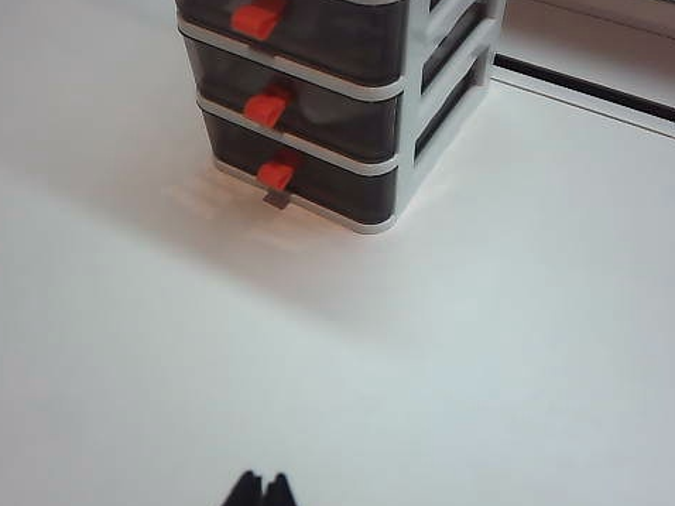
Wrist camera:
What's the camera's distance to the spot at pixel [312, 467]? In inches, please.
11.6
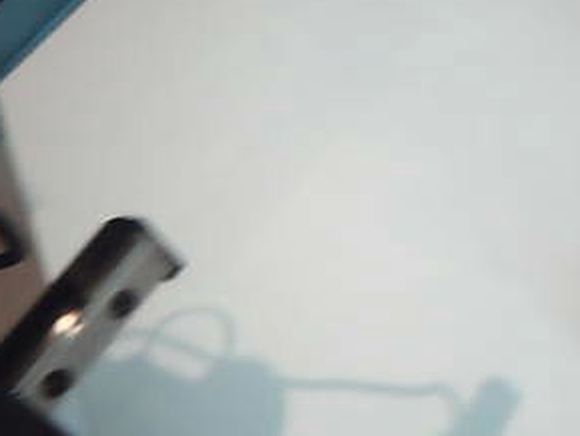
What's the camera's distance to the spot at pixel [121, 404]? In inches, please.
18.0
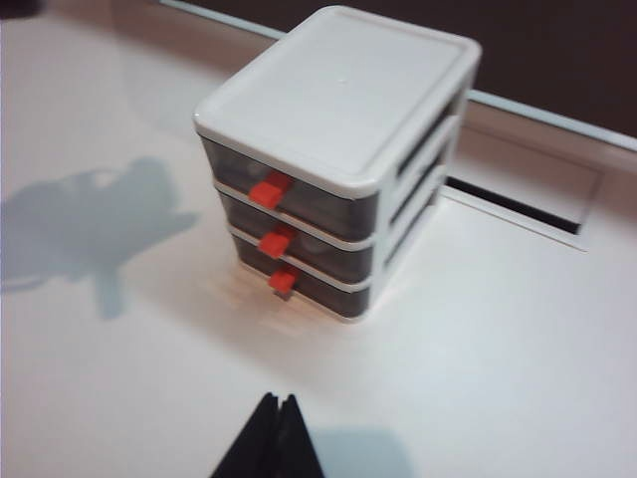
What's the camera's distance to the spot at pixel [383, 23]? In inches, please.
13.3
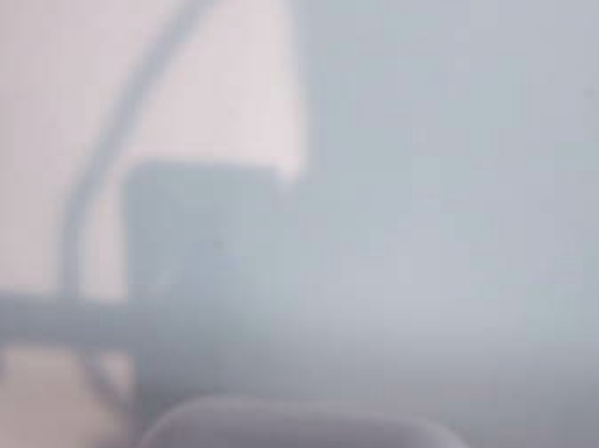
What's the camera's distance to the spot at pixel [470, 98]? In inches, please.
5.2
